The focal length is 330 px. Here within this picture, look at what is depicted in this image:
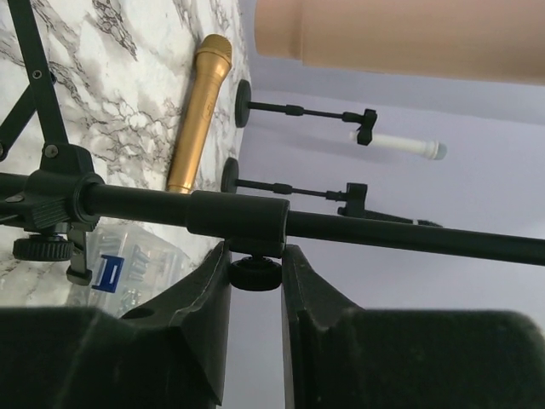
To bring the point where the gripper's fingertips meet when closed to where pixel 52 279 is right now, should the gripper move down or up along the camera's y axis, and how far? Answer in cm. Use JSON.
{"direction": "down", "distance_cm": 3.1}

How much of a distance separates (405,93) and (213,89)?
0.614 meters

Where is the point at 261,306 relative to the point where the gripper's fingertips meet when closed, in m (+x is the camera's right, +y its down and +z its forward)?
(-0.025, 0.221, 0.669)

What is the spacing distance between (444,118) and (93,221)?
973 millimetres

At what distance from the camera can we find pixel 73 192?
5.34 inches

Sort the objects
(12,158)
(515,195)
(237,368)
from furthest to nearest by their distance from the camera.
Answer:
(515,195), (237,368), (12,158)

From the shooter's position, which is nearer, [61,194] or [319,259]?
[61,194]

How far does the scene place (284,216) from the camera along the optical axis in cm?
12.6

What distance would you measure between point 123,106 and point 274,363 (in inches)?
27.30

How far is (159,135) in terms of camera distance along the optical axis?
14.77 inches

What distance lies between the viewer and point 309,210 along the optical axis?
34.09 inches

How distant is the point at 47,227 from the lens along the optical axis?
5.63 inches

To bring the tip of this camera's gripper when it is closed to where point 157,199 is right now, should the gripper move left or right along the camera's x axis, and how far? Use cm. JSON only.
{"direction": "left", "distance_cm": 4.2}

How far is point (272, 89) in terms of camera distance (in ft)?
3.098

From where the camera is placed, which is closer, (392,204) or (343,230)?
(343,230)

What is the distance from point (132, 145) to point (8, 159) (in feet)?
0.452

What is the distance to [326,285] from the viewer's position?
3.68 inches

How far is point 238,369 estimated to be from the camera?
795 millimetres

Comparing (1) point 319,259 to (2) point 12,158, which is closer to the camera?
(2) point 12,158

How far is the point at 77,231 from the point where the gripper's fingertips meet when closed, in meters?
0.092

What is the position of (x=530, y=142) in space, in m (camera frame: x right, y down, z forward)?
(0.684, -0.176, 0.883)

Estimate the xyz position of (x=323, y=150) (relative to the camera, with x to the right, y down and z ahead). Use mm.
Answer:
(131, -157, 904)

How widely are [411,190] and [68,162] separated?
0.855m

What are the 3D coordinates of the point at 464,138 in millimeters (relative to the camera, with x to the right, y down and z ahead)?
(513, -190, 895)

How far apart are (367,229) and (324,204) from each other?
745mm

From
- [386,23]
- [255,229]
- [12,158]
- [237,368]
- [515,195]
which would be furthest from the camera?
[515,195]

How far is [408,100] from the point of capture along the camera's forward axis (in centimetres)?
88.4
